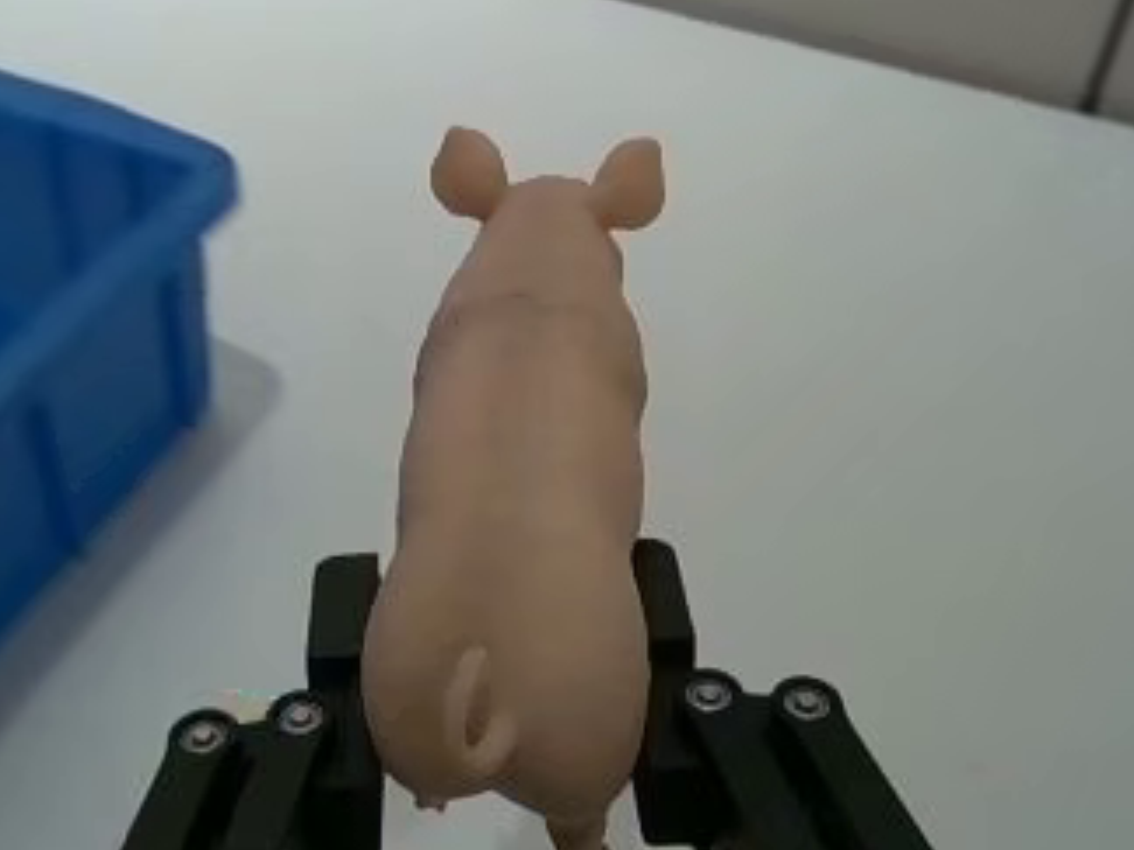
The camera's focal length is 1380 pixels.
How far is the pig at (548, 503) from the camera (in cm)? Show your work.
Real size ≈ 2.8 cm
Opposite edges: (399, 495), (640, 508)
Size in the image = √((640 − 399)² + (508 − 495)²) = 241 px
Distance from the camera = focal length × real size / size in the image = 1380 × 2.8 / 241 = 16.0 cm
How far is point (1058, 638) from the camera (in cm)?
31.2
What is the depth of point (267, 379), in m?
0.367
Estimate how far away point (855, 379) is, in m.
0.378
